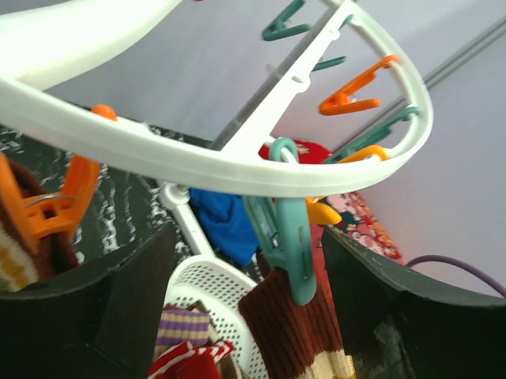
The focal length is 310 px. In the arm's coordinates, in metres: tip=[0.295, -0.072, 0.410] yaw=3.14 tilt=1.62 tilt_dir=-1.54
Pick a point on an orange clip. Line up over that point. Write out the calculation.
Orange clip: pixel (340, 103)
Spot straight below the gripper: (250, 232)
Gap right in the image ≈ 0.078 m
Gap up in the image ≈ 0.163 m
Image right, in the arm's axes = (cos(yaw), sin(yaw)) = (cos(3.14), sin(3.14)) = (-1.000, 0.002)
Image up, in the arm's axes = (-sin(yaw), cos(yaw)) = (-0.002, -1.000)
Move = gap right * image right + gap up * image up = 0.078 * (-1.000, 0.002) + 0.163 * (-0.002, -1.000) = (-0.078, -0.163) m
Goal = tip + move = (0.295, -0.072) + (-0.078, -0.163) = (0.217, -0.235) m
Distance to move = sqrt((-0.078)^2 + (-0.163)^2) = 0.181 m
Lined up already (within 0.02 m)? 0.181 >= 0.02, so no
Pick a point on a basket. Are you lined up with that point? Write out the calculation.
Basket: pixel (202, 278)
Spot straight below the gripper: (250, 232)
Gap right in the image ≈ 0.169 m (measured in the arm's xy plane; from this camera angle, the point appears left of the landing spot)
Gap up in the image ≈ 0.182 m (measured in the arm's xy plane; from this camera angle, the point appears below the landing spot)
Image right, in the arm's axes = (cos(yaw), sin(yaw)) = (cos(3.14), sin(3.14)) = (-1.000, 0.002)
Image up, in the arm's axes = (-sin(yaw), cos(yaw)) = (-0.002, -1.000)
Move = gap right * image right + gap up * image up = 0.169 * (-1.000, 0.002) + 0.182 * (-0.002, -1.000) = (-0.169, -0.182) m
Goal = tip + move = (0.295, -0.072) + (-0.169, -0.182) = (0.126, -0.254) m
Distance to move = sqrt((-0.169)^2 + (-0.182)^2) = 0.248 m
Lined up (within 0.02 m)? 0.248 >= 0.02, so no
